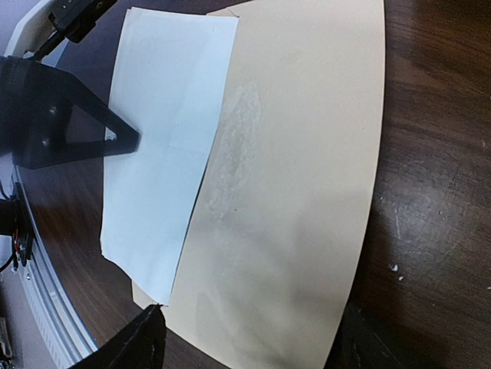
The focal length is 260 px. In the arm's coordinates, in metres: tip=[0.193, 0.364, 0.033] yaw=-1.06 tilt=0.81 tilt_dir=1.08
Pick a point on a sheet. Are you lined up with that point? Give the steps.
Sheet: at (173, 58)
Where the gripper would land if lowered straight down: (275, 311)
Error right in the image ≈ -0.058 m
Error up in the image ≈ 0.150 m
Image right, in the arm's axes = (cos(yaw), sin(yaw)) = (cos(-1.06), sin(-1.06)) = (0.489, -0.872)
Image up, in the arm's axes = (-sin(yaw), cos(yaw)) = (0.872, 0.489)
Move = error right · image right + error up · image up = -0.058 · (0.489, -0.872) + 0.150 · (0.872, 0.489) = (0.102, 0.124) m
Target = tip + move = (0.193, 0.364) + (0.102, 0.124) = (0.295, 0.488) m
Length of the move = √(0.102² + 0.124²) = 0.161 m
Lined up (within 0.02 m)? 0.161 ≥ 0.02, so no
